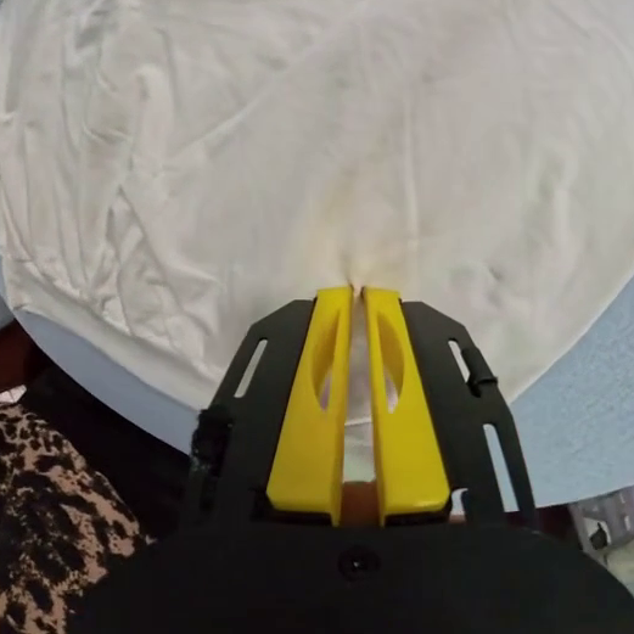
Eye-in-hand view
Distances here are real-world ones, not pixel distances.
Between the point at (562, 140) and the point at (632, 408), what's the distance?

19.4 cm

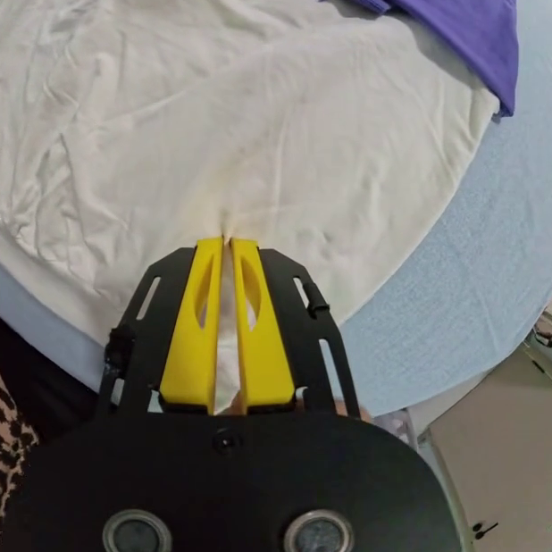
Between the point at (79, 82) and the point at (64, 155), what's the distance?

6.8 cm

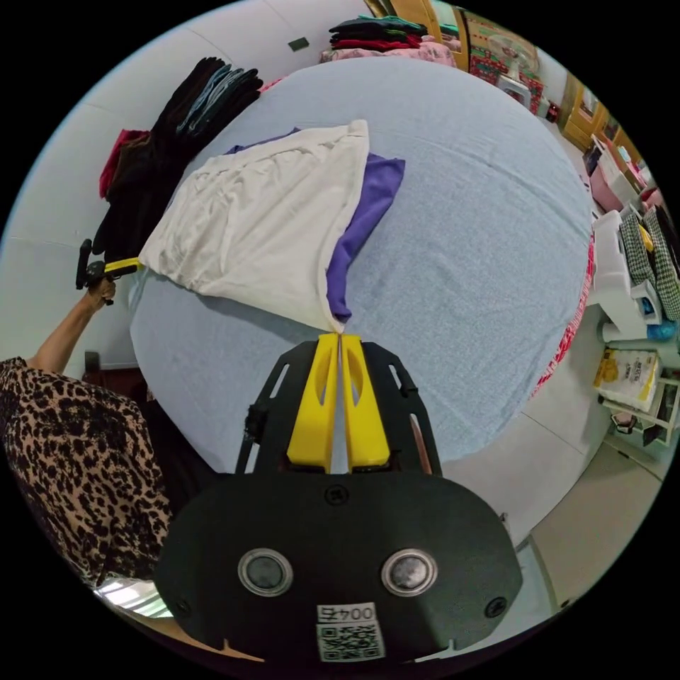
Between the point at (217, 350) and the point at (397, 200), what's the distance?

35.7 cm

